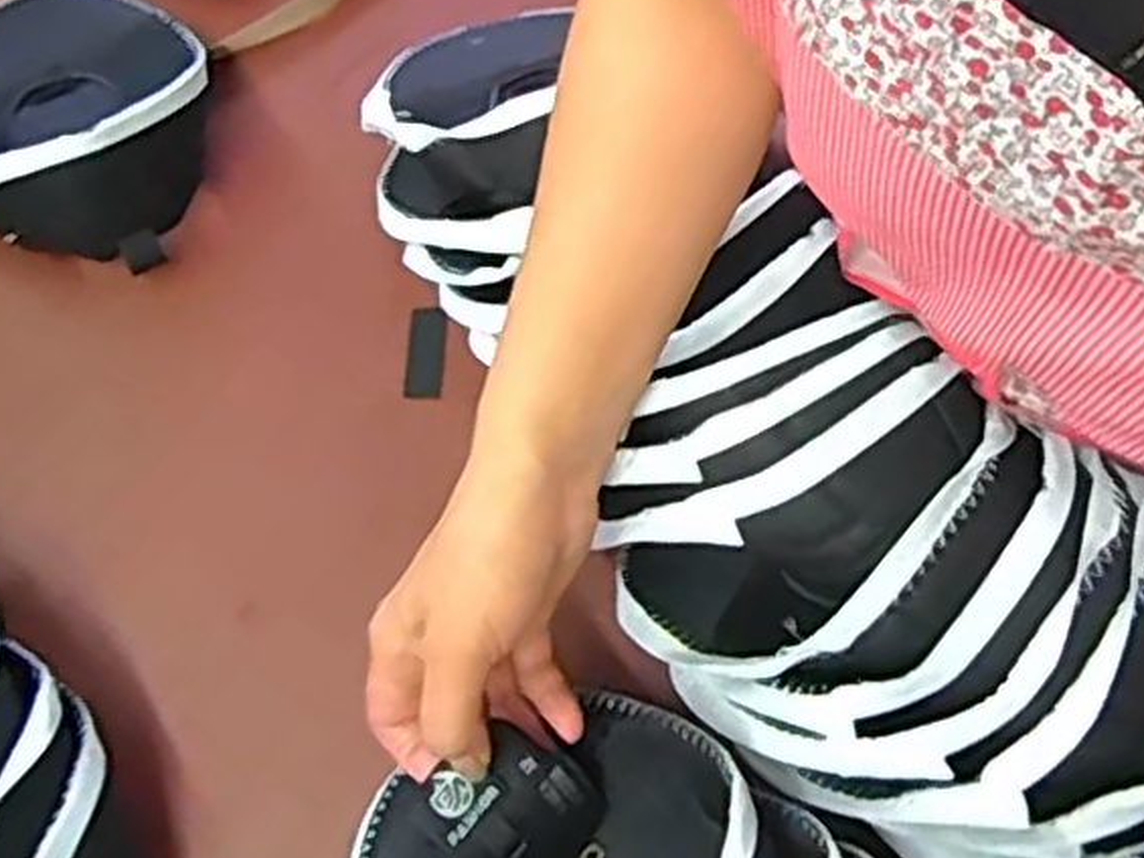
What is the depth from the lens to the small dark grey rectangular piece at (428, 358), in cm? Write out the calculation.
Edges: (430, 306), (421, 399)
Physical span parallel to the image plane: about 5.3 cm
Span in pixels = sqrt((430 - 421)^2 + (399 - 306)^2) = 93 px
Focal length: about 1150 px
Distance = focal length * physical span / span in pixels = 1150 * 5.3 / 93 = 65.5 cm
